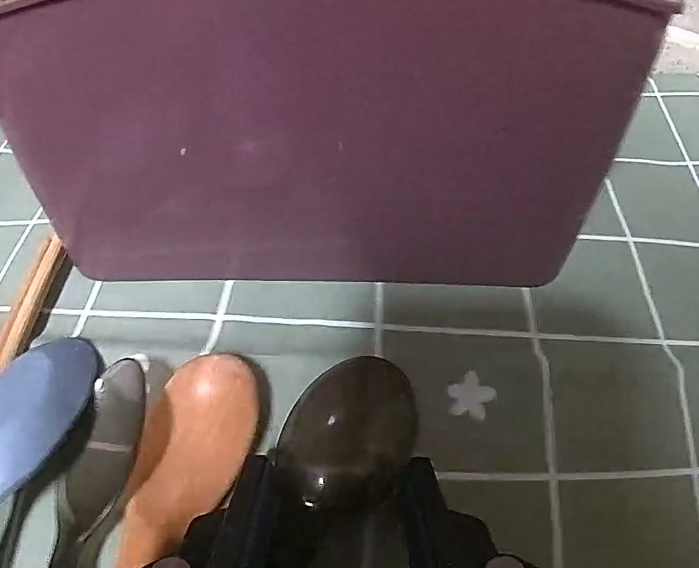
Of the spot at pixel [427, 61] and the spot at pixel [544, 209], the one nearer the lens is the spot at pixel [427, 61].
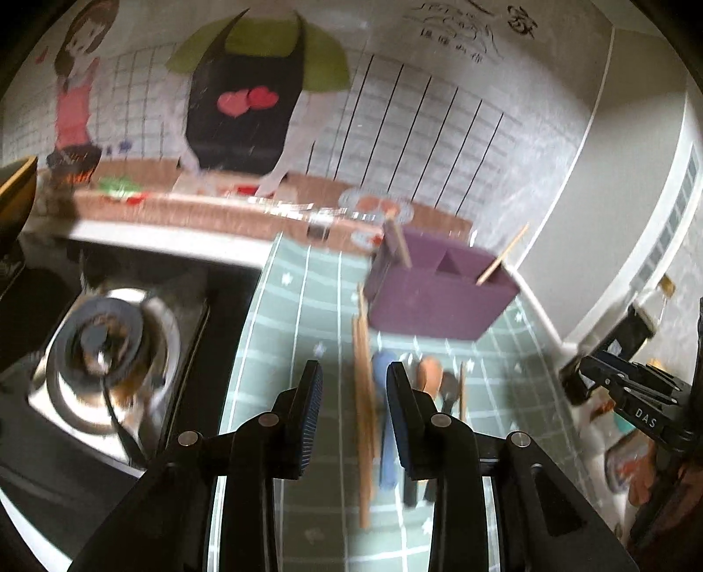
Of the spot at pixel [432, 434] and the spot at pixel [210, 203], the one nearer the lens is the spot at pixel [432, 434].
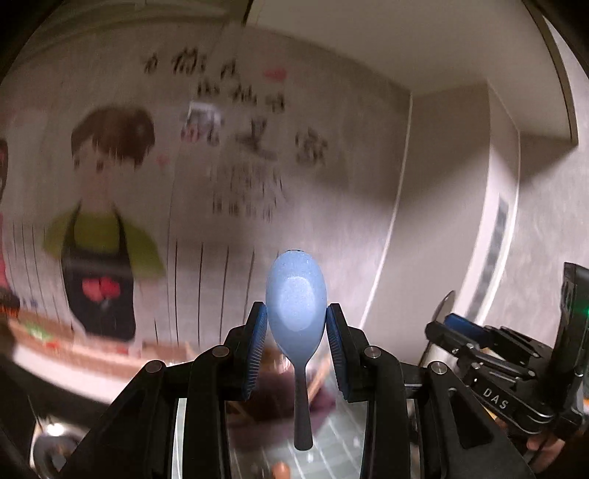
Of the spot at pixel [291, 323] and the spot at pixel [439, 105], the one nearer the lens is the spot at pixel [291, 323].
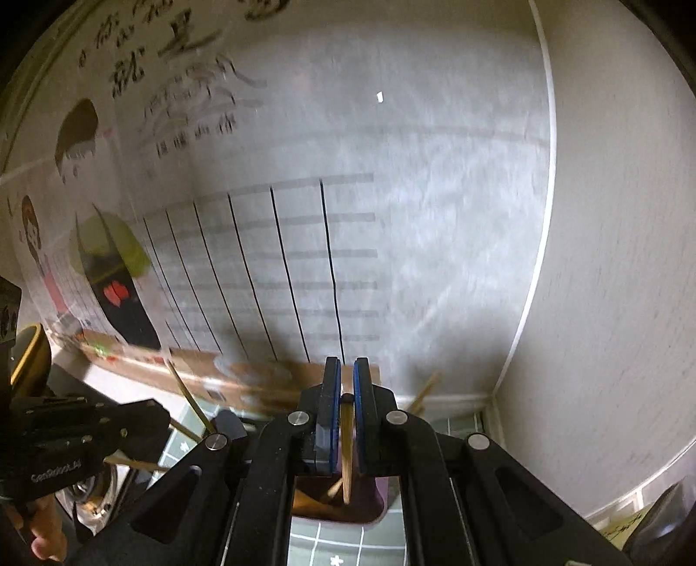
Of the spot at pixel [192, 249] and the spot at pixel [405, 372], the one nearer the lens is the spot at pixel [192, 249].
